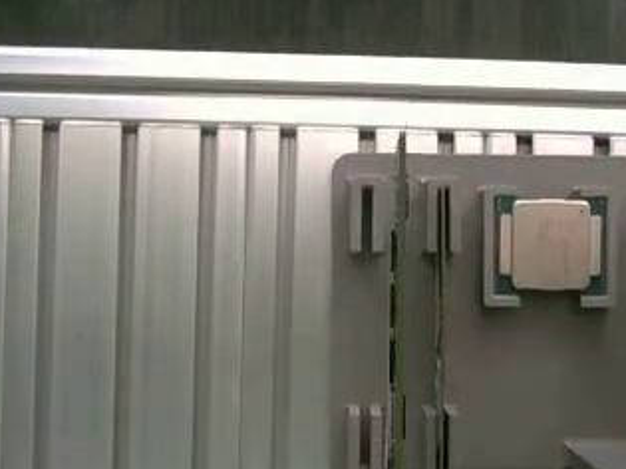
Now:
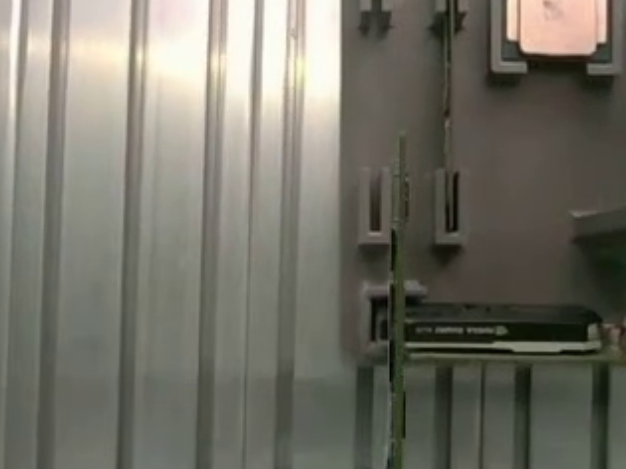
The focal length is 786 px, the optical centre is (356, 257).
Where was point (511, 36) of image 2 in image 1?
[504, 270]
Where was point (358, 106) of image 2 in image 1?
[349, 334]
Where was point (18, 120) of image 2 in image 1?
[5, 345]
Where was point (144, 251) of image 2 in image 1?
out of view
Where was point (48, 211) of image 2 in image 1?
[36, 438]
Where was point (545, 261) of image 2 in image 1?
out of view
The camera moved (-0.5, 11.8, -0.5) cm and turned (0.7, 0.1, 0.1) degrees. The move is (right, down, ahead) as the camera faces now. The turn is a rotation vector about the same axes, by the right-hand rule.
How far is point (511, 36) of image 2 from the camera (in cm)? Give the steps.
Match in image 1: (504, 270)
Lens distortion: small
Corrected for the turn = (504, 270) rotated by (-0.7, -0.1, -0.1) degrees = (503, 279)
Disparity in y = 279 - 36 = 243 px
Pixels from centre = 279 - 257 = 22 px
Depth = (focal length * move down - pixels from centre * move ahead) / disparity = (786 * 11.8 - 22 * (-0.5)) / 243 = (9274.8 - (-11)) / 243 = 9285.8 / 243 = 38.2 cm
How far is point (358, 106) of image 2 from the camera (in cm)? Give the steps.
Match in image 1: (349, 334)
Lens distortion: small
Corrected for the turn = (349, 334) rotated by (-0.7, -0.1, -0.1) degrees = (348, 344)
Disparity in y = 344 - 106 = 238 px
Pixels from centre = 344 - 257 = 87 px
Depth = (focal length * move down - pixels from centre * move ahead) / disparity = (786 * 11.8 - 87 * (-0.5)) / 238 = (9274.8 - (-43.5)) / 238 = 9318.3 / 238 = 39.2 cm
